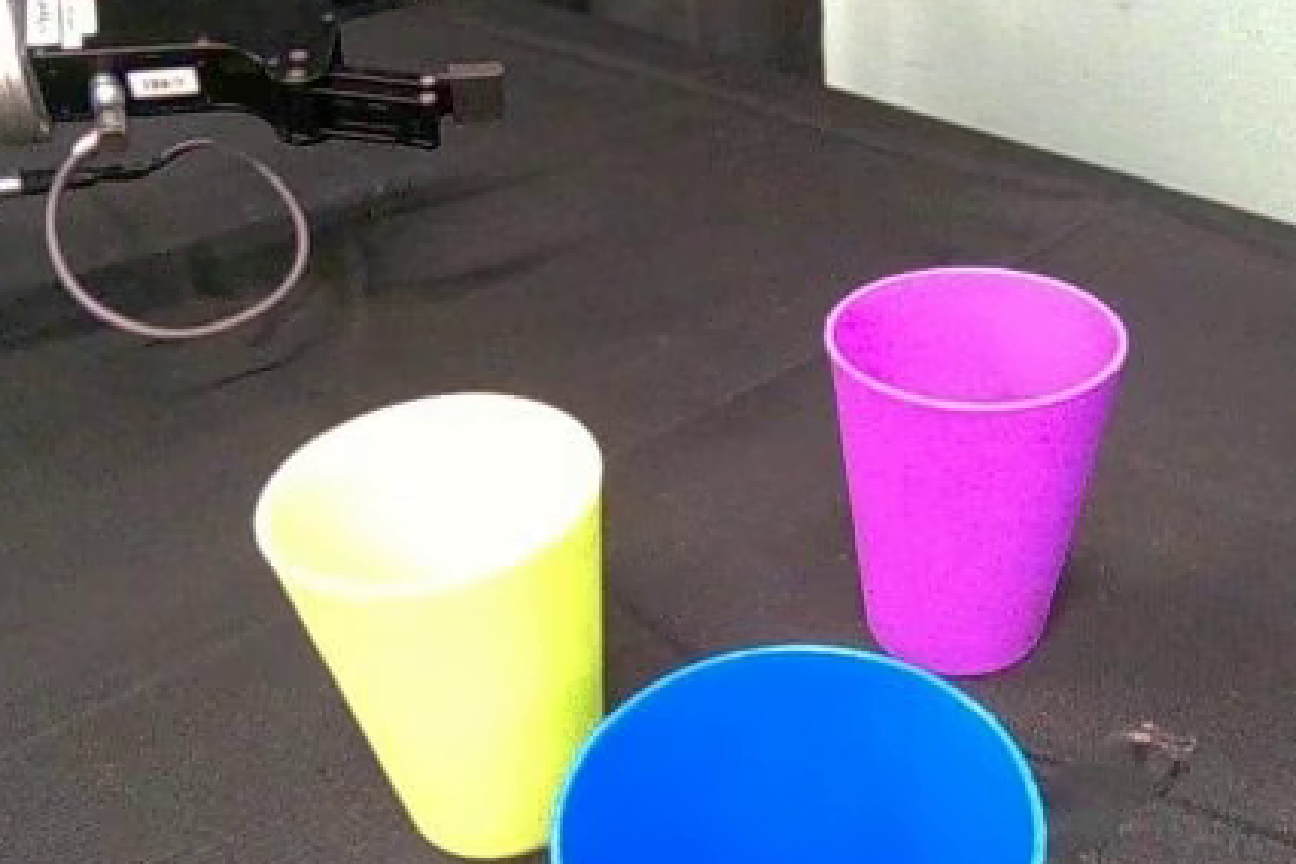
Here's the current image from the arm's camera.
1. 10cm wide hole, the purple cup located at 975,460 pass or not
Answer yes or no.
yes
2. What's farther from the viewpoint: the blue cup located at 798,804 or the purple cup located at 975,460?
purple cup
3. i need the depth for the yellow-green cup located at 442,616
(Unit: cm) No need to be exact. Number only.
20
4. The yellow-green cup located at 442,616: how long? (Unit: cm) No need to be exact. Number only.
9
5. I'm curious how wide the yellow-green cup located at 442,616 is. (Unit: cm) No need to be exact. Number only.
5
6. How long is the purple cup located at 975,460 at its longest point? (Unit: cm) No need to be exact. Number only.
10
